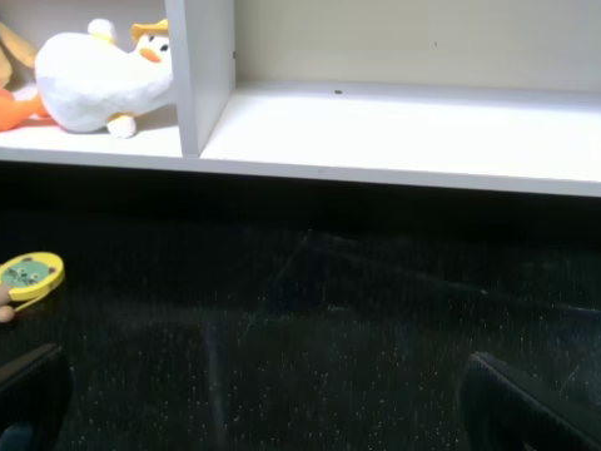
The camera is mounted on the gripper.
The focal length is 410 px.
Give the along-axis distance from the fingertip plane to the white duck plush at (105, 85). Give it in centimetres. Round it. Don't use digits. Twenty-five centimetres.
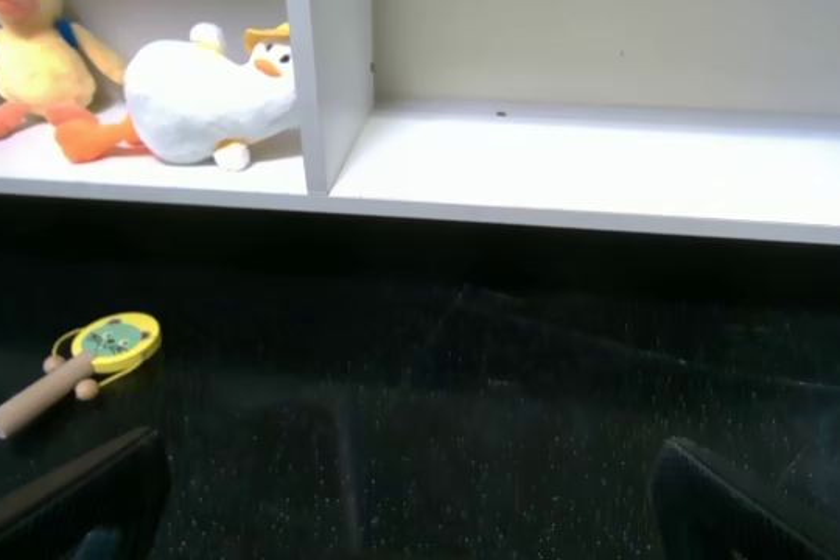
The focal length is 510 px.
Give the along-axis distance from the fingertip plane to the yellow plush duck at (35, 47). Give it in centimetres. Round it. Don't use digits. Thirty-three centimetres.
